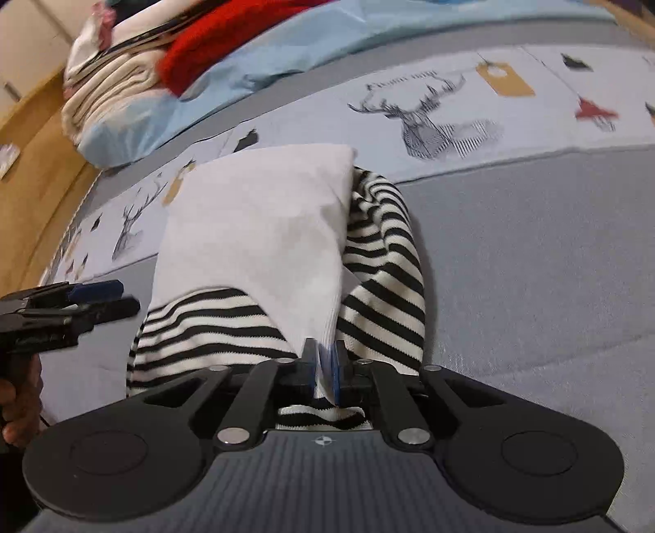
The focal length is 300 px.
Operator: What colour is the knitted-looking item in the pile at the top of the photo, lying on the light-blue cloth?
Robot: Red
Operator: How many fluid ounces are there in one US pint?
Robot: 16 fluid ounces
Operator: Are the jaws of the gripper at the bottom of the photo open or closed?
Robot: Closed on the fabric
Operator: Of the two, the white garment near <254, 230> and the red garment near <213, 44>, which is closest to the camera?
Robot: The white garment
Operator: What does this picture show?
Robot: A black gripper pinches a white and black-striped piece of clothing on a grey cover with a printed deer band, with a pile of folded fabrics behind it and a hand holding another gripper at the left.
